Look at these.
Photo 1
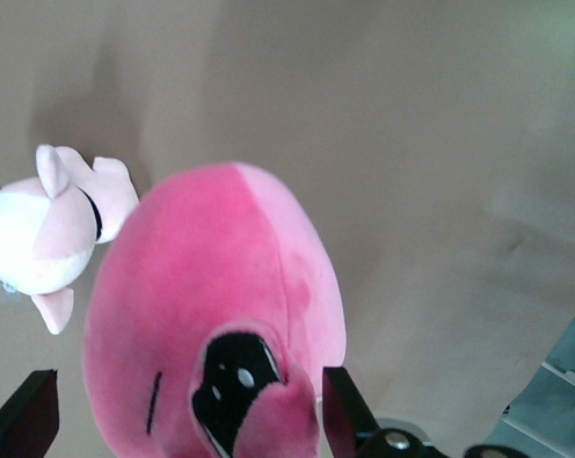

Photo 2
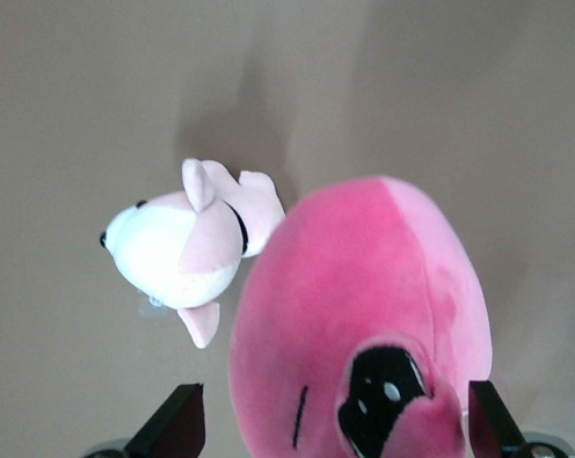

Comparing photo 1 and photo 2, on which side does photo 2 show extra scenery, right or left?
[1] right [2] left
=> [2]
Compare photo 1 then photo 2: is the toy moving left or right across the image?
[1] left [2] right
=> [2]
